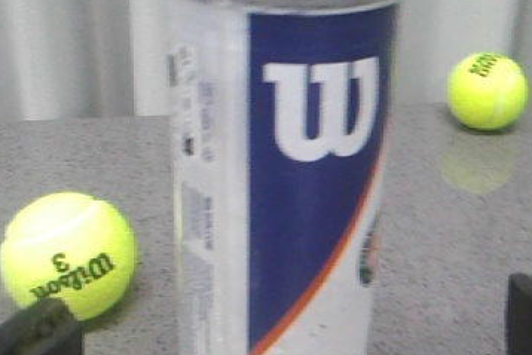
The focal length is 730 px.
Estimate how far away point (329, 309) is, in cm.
24.7
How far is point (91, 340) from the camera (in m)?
0.373
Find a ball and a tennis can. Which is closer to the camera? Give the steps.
Ball: pixel (66, 256), depth ≈ 35.3 cm
Tennis can: pixel (284, 236), depth ≈ 22.9 cm
Comparison: 22.9 < 35.3
Closer to the camera: tennis can
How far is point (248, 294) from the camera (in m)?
0.240
